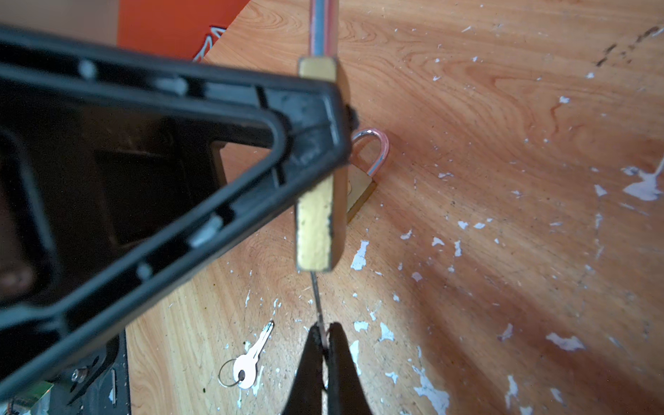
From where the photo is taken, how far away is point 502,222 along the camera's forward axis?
13.5 cm

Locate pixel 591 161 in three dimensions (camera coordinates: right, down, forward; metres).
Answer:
(0.134, -0.023, 0.127)

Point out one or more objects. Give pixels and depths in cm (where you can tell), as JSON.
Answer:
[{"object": "held padlock", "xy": [317, 221], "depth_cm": 5.4}, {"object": "ring", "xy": [228, 374]}, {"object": "thin key", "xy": [317, 300]}]

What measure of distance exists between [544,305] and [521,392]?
0.038m

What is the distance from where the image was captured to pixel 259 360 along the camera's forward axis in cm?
17.0

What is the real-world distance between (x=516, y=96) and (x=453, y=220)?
0.288 feet

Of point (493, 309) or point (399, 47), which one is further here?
point (399, 47)

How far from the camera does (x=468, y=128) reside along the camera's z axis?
0.162 m

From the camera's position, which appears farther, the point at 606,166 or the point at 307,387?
the point at 606,166

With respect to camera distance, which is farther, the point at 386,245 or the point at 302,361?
the point at 386,245

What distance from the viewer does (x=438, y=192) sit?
0.156m

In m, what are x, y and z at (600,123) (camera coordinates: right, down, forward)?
(0.144, -0.042, 0.131)

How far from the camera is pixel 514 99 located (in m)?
0.155

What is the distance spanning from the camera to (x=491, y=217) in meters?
0.138

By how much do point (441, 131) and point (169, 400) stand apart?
0.936 ft

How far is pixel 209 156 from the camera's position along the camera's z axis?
11.2 cm

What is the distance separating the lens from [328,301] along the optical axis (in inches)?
6.43

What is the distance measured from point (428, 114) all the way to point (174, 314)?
27.6 cm
